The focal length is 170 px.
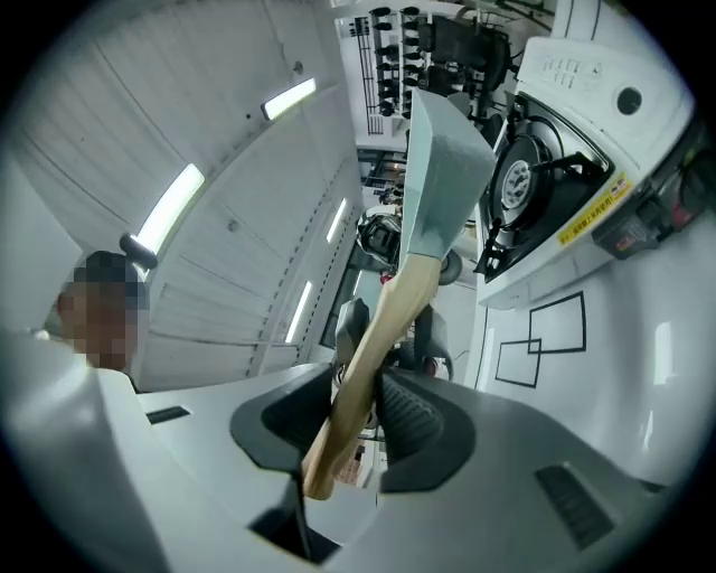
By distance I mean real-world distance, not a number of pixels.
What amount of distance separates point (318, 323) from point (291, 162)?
12.364ft

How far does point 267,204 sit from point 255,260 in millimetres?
854

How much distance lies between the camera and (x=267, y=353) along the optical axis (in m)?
2.635

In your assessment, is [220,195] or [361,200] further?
[361,200]

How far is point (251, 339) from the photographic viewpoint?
2465 mm

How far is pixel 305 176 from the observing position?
9.159 feet

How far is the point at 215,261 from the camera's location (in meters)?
1.630

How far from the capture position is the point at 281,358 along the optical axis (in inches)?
136.00

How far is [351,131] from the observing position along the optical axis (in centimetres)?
370.0

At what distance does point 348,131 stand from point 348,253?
341.3 cm

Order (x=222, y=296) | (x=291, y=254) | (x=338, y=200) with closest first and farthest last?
(x=222, y=296) < (x=291, y=254) < (x=338, y=200)

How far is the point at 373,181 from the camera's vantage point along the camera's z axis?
4.748 m

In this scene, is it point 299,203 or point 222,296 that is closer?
point 222,296

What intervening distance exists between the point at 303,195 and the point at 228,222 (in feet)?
5.477

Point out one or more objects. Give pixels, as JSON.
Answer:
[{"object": "stove", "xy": [582, 122]}, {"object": "frying pan", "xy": [448, 168]}]

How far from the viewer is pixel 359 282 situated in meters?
4.860

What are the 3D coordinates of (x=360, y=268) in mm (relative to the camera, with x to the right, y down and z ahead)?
(51, -484, 5063)

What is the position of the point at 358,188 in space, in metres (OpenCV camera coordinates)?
(-0.017, -2.851, 4.655)
